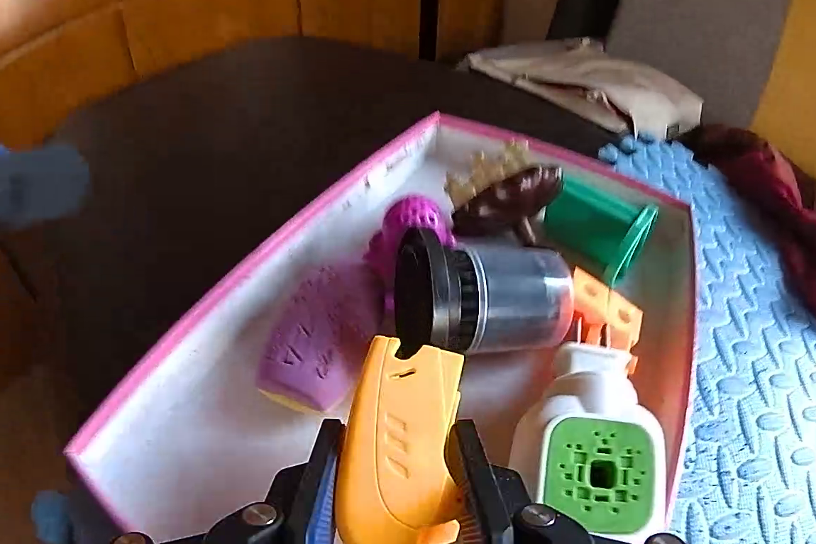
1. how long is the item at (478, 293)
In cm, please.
Approx. 7 cm
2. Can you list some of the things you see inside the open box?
A clear cylinder with a black end, a green cylinder, a purple item, a white item with a green panel, orange pieces
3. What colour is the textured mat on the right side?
Light blue
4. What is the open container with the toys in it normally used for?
Holding and storing things
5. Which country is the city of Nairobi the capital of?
Nairobi is the capital of Kenya.
